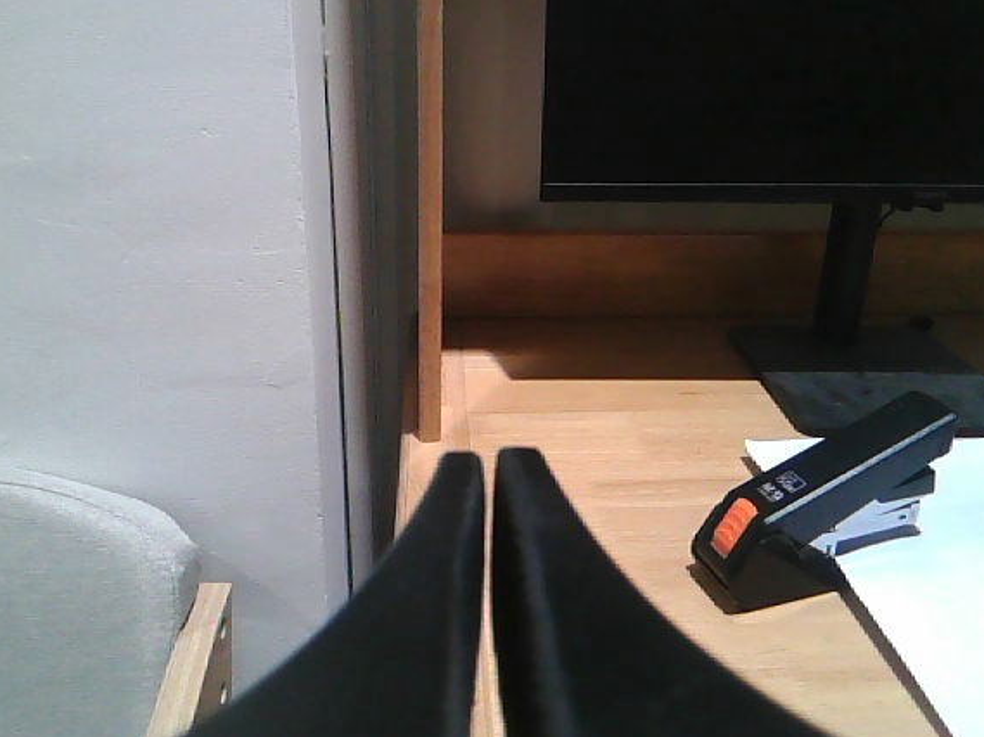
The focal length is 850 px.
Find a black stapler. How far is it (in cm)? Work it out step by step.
Location: (844, 495)
Edges: (713, 577), (948, 448)
Apparent size = √((948 - 713)² + (577 - 448)²) = 268 px
Actual size ≈ 14.2 cm
Depth = focal length × actual size / apparent size = 850 × 14.2 / 268 = 45.0 cm
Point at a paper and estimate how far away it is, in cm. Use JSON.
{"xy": [964, 596], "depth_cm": 43.7}
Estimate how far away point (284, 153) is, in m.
0.498
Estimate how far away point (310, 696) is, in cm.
6.4
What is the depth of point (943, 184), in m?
0.586
